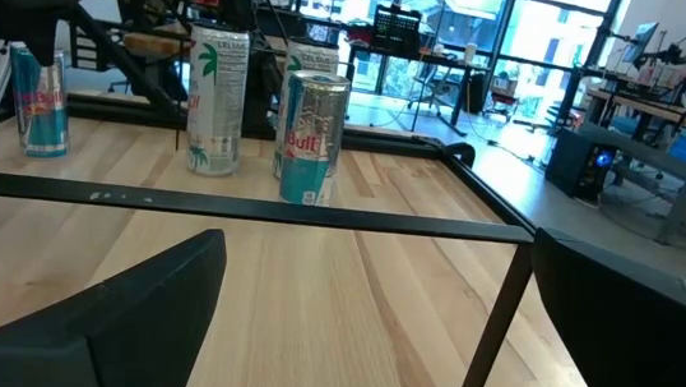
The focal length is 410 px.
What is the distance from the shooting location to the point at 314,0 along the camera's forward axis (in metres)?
3.60

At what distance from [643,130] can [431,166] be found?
2950 mm

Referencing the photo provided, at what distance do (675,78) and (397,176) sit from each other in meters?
3.44

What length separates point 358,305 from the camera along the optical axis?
31.9 centimetres

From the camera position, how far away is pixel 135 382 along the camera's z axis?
67 mm

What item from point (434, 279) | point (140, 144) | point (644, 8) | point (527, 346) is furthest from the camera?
point (644, 8)

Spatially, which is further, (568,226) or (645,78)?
(645,78)

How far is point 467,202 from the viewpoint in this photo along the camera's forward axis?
0.62m

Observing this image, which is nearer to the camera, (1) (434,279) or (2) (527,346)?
(2) (527,346)

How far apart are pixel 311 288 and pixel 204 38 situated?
260mm

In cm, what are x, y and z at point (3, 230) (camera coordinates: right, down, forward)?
(-30.3, 3.3, 37.1)

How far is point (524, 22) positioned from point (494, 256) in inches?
168.56

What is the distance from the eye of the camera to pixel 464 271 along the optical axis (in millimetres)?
452

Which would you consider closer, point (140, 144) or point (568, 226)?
point (140, 144)

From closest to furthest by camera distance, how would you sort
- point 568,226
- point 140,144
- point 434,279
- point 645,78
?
1. point 434,279
2. point 140,144
3. point 568,226
4. point 645,78

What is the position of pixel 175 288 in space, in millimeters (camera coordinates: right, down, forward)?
(-31, 18, 78)

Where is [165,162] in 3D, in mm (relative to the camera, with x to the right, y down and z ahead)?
(-237, -41, 552)

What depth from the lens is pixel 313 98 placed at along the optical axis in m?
0.35

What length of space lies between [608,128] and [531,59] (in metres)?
1.27

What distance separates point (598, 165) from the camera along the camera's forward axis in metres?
3.04

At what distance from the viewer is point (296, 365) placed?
261 mm

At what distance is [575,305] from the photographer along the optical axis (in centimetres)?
9.2

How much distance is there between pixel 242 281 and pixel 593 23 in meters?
4.82
